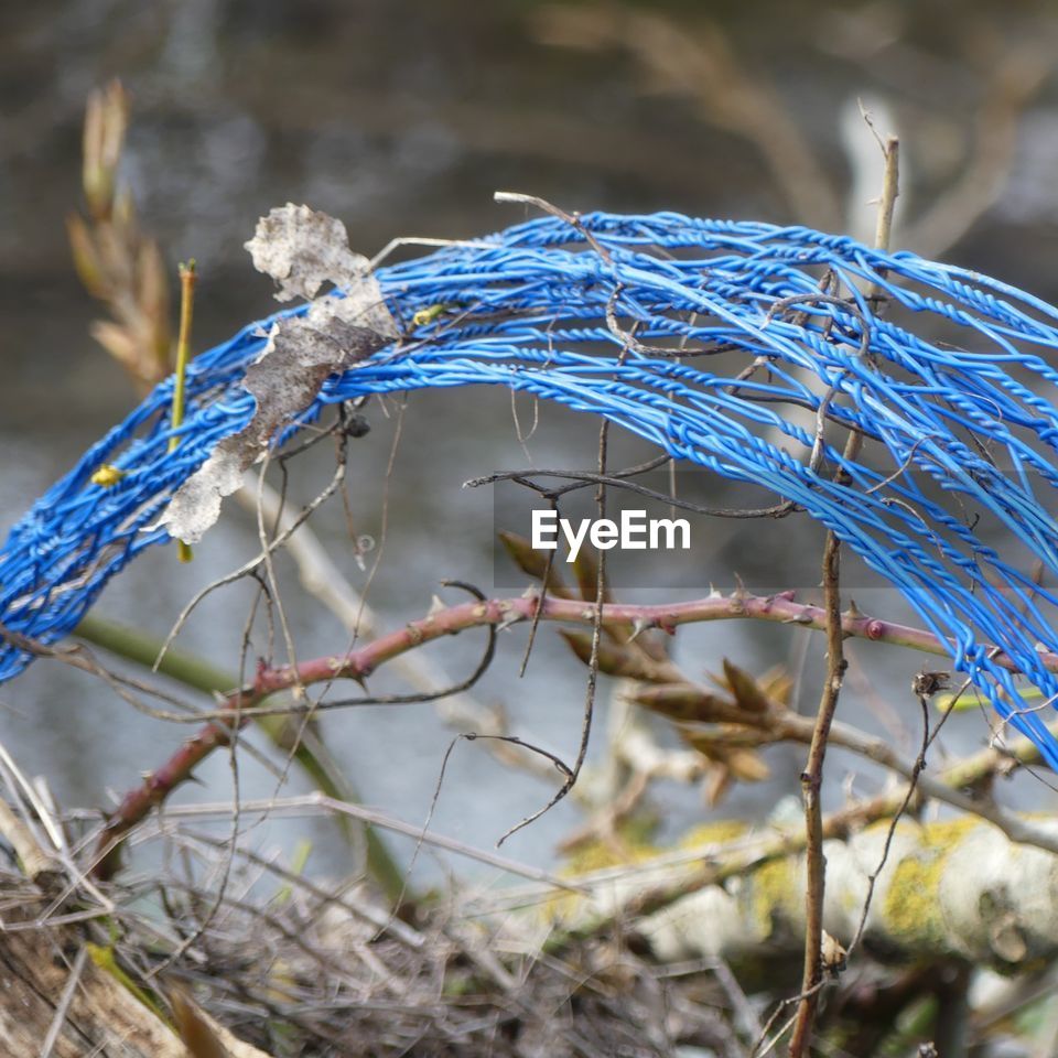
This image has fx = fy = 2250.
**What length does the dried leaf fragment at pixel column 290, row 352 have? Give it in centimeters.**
roughly 6.7 cm

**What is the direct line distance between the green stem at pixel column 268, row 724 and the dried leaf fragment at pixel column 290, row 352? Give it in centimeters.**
roughly 13.9 cm

